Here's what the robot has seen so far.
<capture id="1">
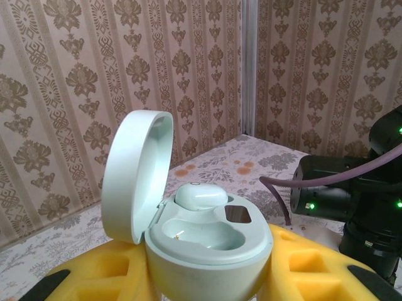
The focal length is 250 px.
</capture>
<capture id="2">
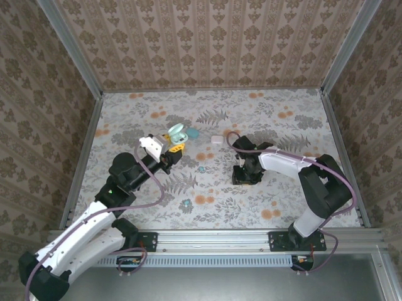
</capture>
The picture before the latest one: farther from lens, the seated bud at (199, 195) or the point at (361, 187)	the point at (361, 187)
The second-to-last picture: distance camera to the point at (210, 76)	804 millimetres
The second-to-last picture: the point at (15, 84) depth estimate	467 millimetres
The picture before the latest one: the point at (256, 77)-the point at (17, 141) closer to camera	the point at (17, 141)
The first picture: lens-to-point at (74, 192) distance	604 millimetres
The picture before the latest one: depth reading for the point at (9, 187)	508 millimetres
